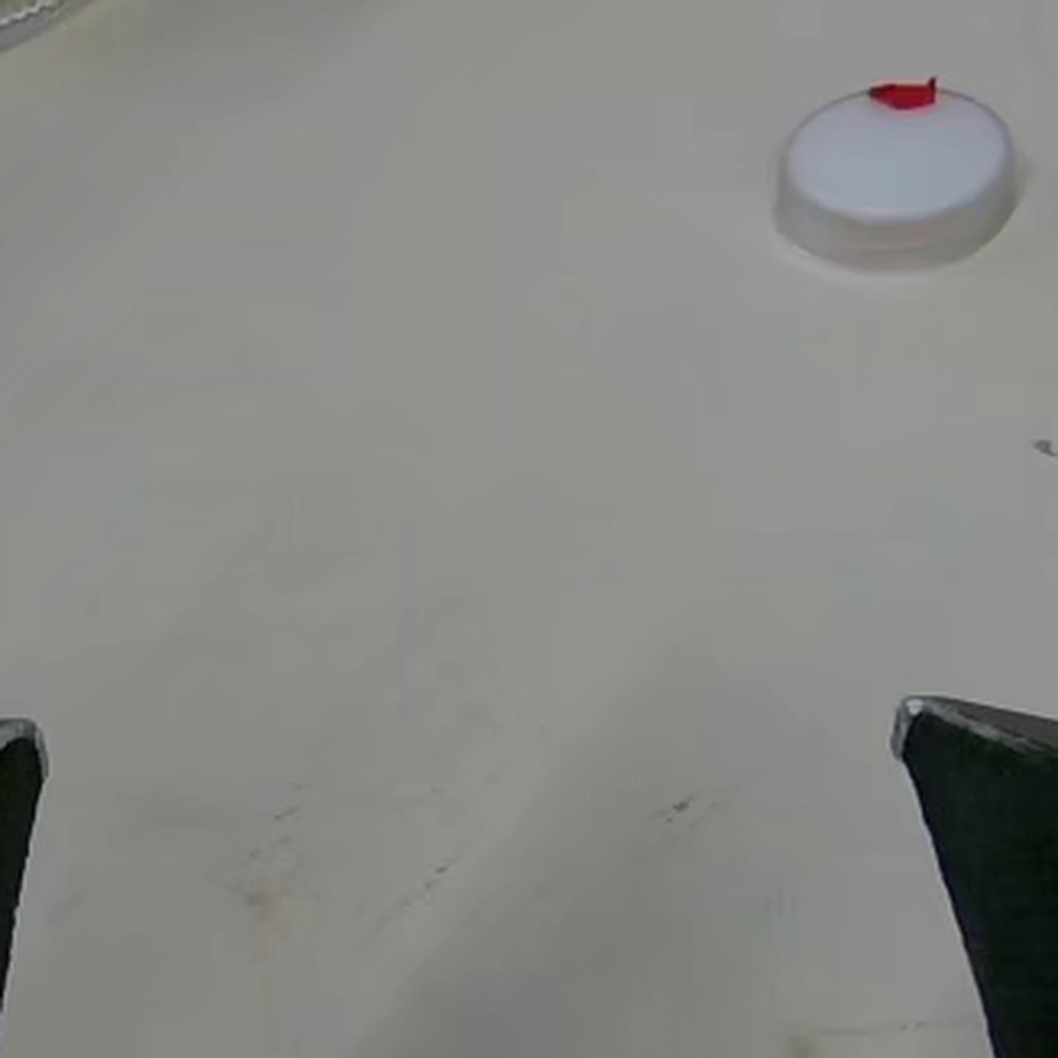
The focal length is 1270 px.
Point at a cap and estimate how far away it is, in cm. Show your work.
Location: (894, 169)
Edge pixels: (778, 174), (1017, 174)
Size in pixels = 1017 - 778 = 239 px
Actual size ≈ 4.1 cm
Distance from the camera = focal length * actual size / size in pixels = 1270 * 4.1 / 239 = 21.8 cm
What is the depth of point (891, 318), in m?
0.220
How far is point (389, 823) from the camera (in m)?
0.182
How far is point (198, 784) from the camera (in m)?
0.193
